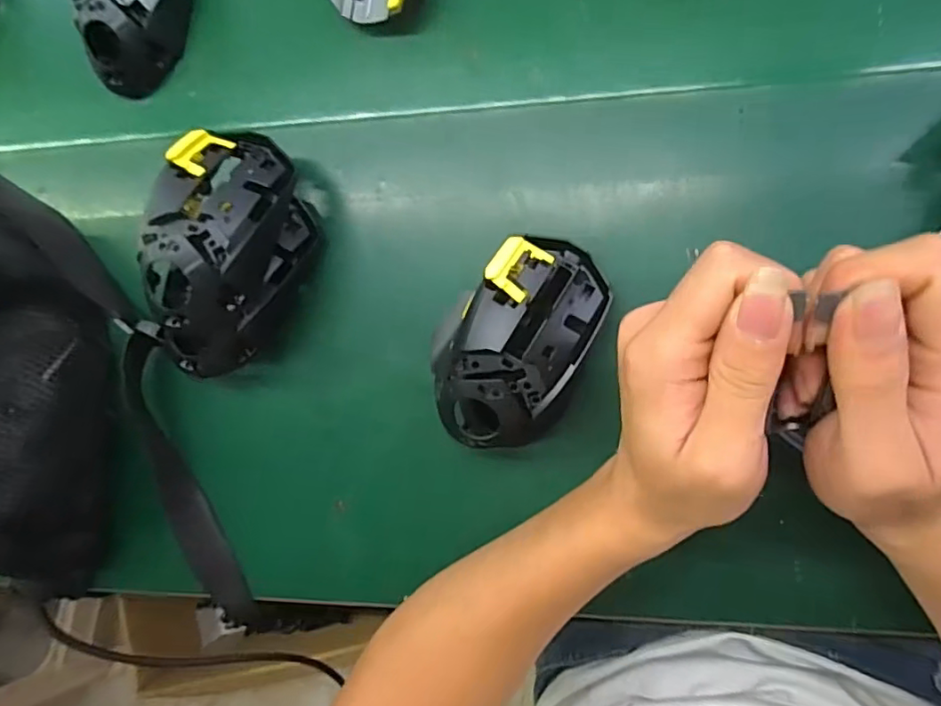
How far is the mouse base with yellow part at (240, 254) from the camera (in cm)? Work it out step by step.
Opposite edges: (228, 133), (228, 374)
Physical span ≈ 14.0 cm
Apparent span = 374 - 133 = 241 px
Focal length ≈ 580 px
Distance = focal length * physical span / apparent span = 580 * 14.0 / 241 = 33.7 cm
